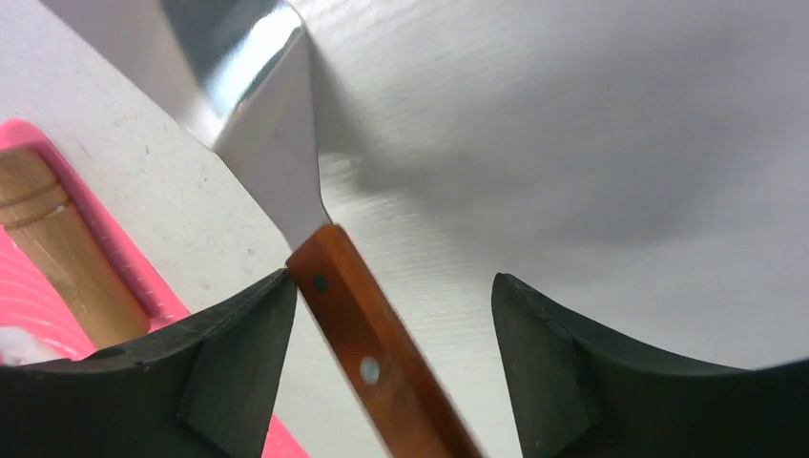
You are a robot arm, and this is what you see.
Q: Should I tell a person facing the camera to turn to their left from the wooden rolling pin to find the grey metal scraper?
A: yes
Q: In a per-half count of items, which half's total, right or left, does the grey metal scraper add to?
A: left
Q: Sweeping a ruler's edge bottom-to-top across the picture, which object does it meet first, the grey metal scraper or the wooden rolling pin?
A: the wooden rolling pin
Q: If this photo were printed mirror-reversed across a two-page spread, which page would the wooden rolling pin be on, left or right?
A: right
